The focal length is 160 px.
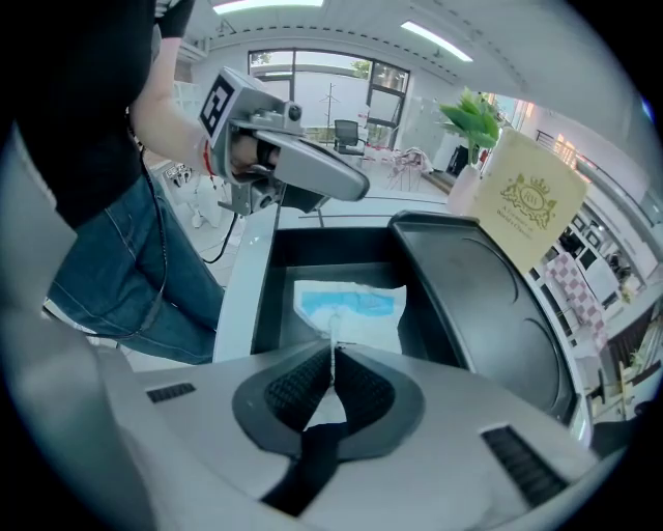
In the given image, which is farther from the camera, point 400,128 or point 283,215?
point 400,128

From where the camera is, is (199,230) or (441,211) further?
(199,230)

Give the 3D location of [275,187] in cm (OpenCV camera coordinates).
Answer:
(-6.3, -8.3, 16.1)

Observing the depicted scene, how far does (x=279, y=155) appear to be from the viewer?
11.2cm

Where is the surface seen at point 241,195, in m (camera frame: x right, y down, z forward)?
(-0.100, -0.073, 0.153)

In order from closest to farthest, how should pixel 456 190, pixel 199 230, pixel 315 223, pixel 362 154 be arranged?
pixel 315 223 → pixel 456 190 → pixel 199 230 → pixel 362 154

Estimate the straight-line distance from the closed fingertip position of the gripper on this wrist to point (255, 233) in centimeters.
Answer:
19.7

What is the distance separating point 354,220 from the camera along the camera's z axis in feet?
0.892

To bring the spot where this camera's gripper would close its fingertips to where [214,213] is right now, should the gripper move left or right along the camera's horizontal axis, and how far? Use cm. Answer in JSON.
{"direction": "left", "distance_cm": 125.2}

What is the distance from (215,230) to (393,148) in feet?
14.663

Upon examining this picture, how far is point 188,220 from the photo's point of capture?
1656 mm

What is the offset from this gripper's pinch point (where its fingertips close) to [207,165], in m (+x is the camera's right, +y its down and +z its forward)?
(-0.141, -0.168, 0.034)

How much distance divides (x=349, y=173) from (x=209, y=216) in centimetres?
193.0

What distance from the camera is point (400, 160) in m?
1.283

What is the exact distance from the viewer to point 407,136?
2.841m

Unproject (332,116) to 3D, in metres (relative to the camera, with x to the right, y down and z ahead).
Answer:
(0.023, -3.172, 2.711)

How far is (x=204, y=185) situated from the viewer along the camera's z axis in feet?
3.965

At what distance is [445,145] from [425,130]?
791 millimetres

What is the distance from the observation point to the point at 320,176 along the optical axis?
0.112 m

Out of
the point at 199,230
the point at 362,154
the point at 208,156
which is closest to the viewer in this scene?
the point at 208,156

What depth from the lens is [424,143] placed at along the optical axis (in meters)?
2.934

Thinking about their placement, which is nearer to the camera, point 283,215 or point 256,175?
point 256,175

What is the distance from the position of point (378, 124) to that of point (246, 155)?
15.547 ft

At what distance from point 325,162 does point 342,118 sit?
13.153 feet

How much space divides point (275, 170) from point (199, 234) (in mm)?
2063

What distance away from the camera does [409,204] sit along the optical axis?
0.339 meters
